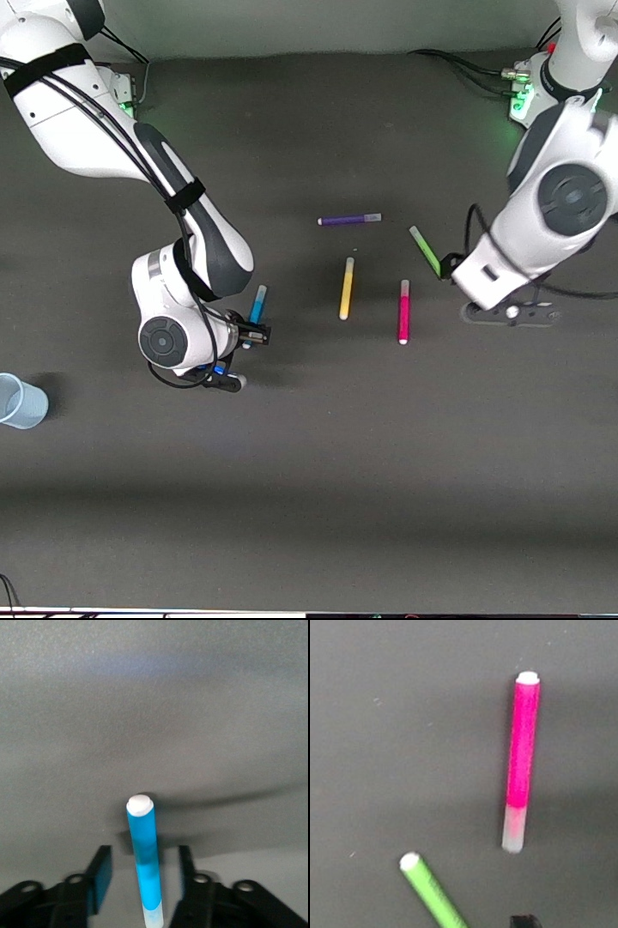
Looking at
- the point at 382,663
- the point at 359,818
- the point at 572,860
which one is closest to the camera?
the point at 382,663

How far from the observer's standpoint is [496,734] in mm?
370

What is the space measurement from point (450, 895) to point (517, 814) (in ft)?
0.290

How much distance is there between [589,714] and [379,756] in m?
0.151

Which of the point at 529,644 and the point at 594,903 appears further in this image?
the point at 594,903

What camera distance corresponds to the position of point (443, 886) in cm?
41.0

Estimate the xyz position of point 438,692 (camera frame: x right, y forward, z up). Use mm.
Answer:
(-18, 354, 56)

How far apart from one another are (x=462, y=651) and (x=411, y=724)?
0.061 meters

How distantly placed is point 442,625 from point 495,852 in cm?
17.6

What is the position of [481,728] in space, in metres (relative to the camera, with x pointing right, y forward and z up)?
(0.012, 0.367, 0.033)

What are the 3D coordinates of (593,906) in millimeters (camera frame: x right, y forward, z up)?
(103, 432, -106)

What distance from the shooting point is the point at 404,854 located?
396 millimetres

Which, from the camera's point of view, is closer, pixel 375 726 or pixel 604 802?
pixel 375 726

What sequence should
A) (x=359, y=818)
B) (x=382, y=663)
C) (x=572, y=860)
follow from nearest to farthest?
1. (x=382, y=663)
2. (x=359, y=818)
3. (x=572, y=860)

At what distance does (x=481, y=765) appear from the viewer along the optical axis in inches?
14.87

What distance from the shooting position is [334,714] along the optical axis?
351 mm

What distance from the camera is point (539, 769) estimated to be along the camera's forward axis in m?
0.384

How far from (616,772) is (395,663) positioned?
0.179 meters

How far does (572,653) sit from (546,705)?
0.038 metres

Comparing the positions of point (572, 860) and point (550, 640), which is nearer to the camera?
point (550, 640)

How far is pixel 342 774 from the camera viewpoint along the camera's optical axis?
14.46 inches

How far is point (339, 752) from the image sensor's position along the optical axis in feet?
1.183

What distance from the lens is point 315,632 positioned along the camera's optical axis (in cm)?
32.9
